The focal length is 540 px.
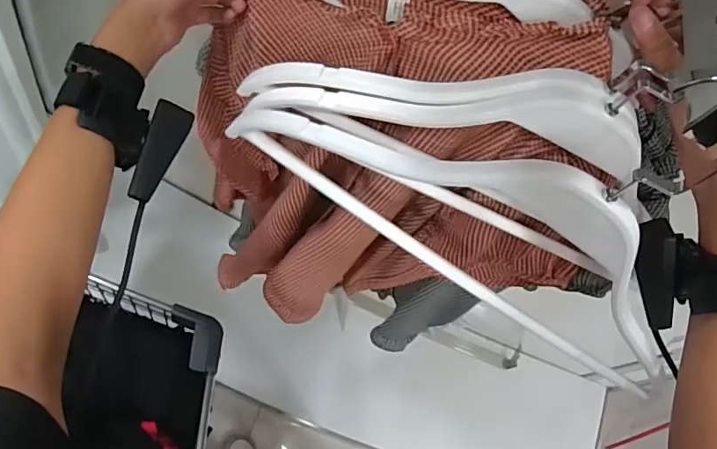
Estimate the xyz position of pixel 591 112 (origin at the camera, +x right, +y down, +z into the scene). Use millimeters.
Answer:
(126, -60, 268)

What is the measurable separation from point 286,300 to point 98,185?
39.9 cm

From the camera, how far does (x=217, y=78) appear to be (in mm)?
460

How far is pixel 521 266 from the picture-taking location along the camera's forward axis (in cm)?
48.0

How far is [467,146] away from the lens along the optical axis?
0.411 m

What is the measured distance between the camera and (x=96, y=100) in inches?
11.57

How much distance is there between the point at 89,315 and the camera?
25.95 inches

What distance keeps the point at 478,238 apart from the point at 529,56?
0.643 feet

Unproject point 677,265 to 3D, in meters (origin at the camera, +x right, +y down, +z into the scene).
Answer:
(0.198, 0.030, 0.296)

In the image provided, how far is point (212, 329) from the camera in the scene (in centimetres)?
59.3

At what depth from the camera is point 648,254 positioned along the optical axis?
0.309 meters

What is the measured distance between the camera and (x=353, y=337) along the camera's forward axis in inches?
48.62

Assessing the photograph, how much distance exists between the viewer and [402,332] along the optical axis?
775 millimetres

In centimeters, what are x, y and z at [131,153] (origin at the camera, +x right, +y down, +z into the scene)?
(-15.0, -4.3, 33.0)

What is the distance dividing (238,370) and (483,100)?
3.436 feet
